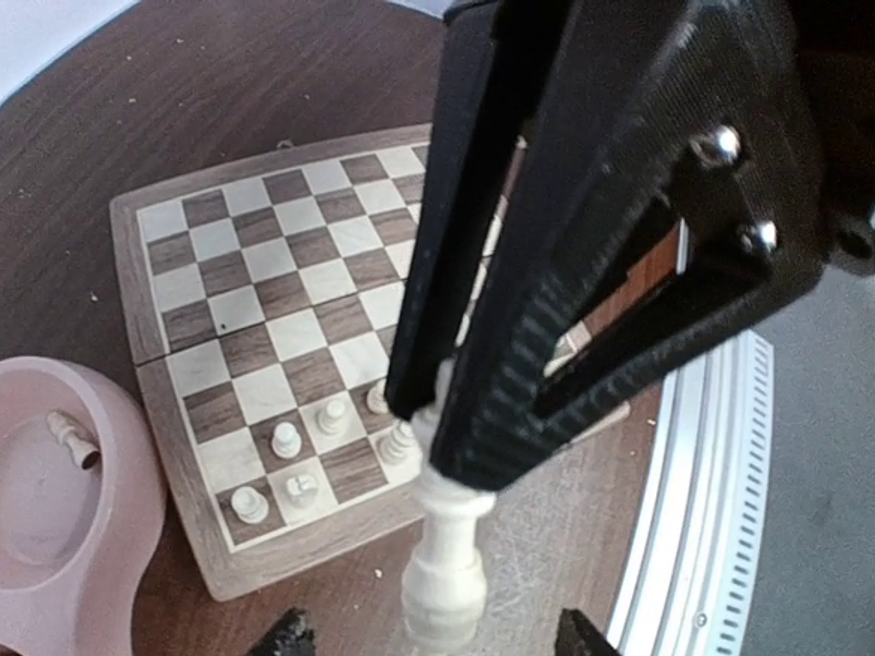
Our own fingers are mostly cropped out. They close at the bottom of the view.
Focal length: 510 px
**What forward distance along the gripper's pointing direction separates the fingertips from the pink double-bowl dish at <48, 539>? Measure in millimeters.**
102 mm from the fingertips.

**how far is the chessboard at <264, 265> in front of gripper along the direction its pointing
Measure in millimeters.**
Still 246 mm.

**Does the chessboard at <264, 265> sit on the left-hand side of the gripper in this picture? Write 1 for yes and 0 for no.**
1

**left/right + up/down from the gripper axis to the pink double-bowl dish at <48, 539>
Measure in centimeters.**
The gripper should go 22.6 cm left and 9.6 cm down.

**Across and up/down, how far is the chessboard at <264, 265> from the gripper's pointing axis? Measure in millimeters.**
The in-plane displacement from the gripper axis to the chessboard at <264, 265> amounts to 111 mm left and 23 mm up.

